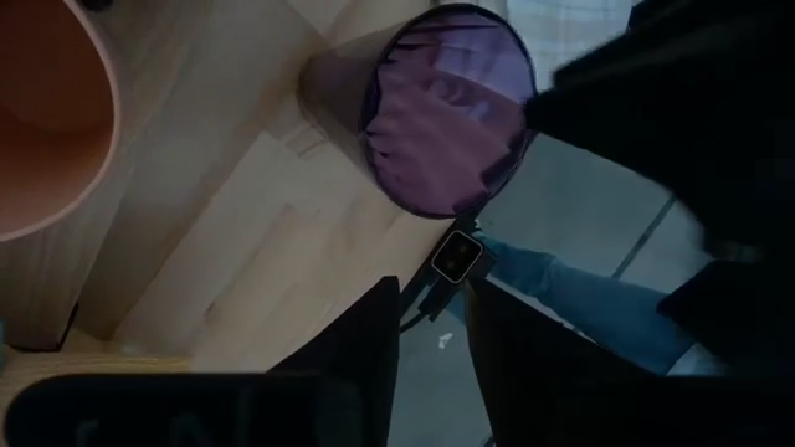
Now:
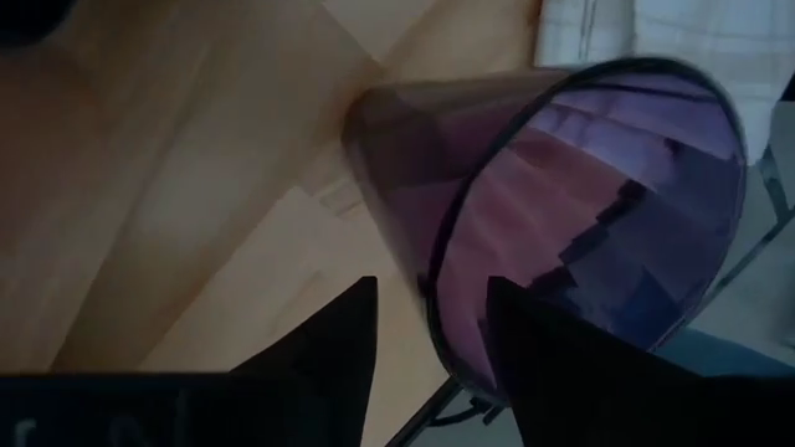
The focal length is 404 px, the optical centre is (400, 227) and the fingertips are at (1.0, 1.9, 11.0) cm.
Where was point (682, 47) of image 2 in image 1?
[545, 17]
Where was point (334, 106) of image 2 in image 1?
[289, 69]
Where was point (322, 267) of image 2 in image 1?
[291, 200]
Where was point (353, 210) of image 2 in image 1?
[312, 150]
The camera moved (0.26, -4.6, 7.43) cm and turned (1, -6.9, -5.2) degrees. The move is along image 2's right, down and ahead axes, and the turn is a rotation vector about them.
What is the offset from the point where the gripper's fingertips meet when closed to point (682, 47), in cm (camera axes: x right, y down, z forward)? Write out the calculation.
In image 1: (545, 17)
Lens distortion: small
With the camera's turn undone = (545, 17) rotated by (-1, 6.9, 5.2) degrees = (621, 31)
Shift in x = 621 - 682 = -61 px
Pixels from centre = 621 - 400 = 221 px
Depth = (focal length * move right - pixels from centre * move ahead) / shift = (404 * 0.26 - 221 * 7.43) / (-61) = (105.04 - 1642.03) / (-61) = -1536.99 / (-61) = 25.2 cm
Right of the camera ~ 17.9 cm
Down from the camera ~ -11.4 cm
From the fingertips = (right, down, depth) - fingertips = (17.9, -11.4, 25.2) - (1.0, 1.9, 11.0) = (16.9, -13.3, 14.2) cm
Between the fingers? no
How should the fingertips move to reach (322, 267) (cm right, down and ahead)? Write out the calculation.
In image 1: (291, 200)
Lens distortion: small
With the camera's turn undone = (291, 200) rotated by (-1, 6.9, 5.2) degrees = (344, 200)
Shift in y = 200 - 267 = -67 px
Pixels from centre = 200 - 227 = -27 px
Depth = (focal length * move down - pixels from centre * move ahead) / shift = (404 * (-4.6) - (-27) * 7.43) / (-67) = (-1858.4 - (-200.61)) / (-67) = -1657.79 / (-67) = 24.7 cm
Right of the camera = (x - centre x) * depth / focal length = (322 - 400) * 24.7 / 404 = -4.8 cm
Down from the camera = (y - centre y) * depth / focal length = (267 - 227) * 24.7 / 404 = 2.4 cm
From the fingertips = (right, down, depth) - fingertips = (-4.8, 2.4, 24.7) - (1.0, 1.9, 11.0) = (-5.8, 0.5, 13.7) cm
Between the fingers? no
